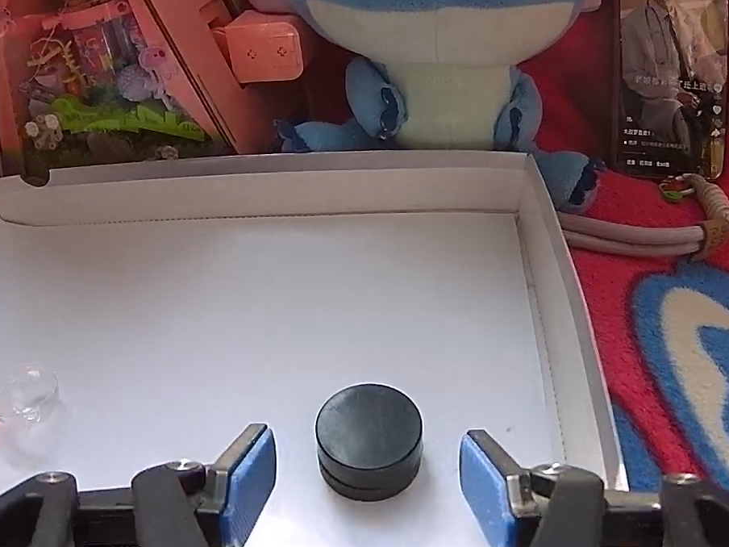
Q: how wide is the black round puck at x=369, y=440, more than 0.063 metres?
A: no
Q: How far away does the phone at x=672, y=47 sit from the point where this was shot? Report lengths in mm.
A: 297 millimetres
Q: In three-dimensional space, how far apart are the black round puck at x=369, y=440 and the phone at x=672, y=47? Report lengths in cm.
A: 28 centimetres
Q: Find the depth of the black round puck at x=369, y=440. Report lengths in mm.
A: 177 millimetres
